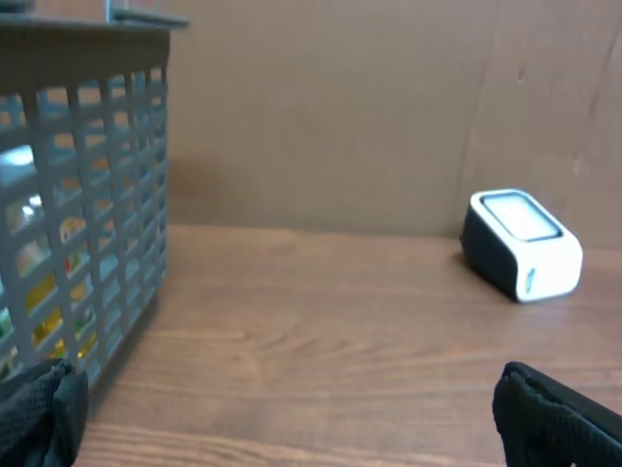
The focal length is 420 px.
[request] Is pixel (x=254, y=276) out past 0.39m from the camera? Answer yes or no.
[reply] Yes.
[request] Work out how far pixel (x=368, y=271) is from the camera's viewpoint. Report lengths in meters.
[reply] 0.536m.
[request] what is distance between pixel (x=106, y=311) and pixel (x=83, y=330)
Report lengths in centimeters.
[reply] 3.1cm.
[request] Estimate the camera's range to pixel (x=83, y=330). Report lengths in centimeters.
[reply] 26.0cm.
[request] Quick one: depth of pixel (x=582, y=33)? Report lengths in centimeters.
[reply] 52.3cm.
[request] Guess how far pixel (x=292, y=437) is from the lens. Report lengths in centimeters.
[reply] 30.5cm.
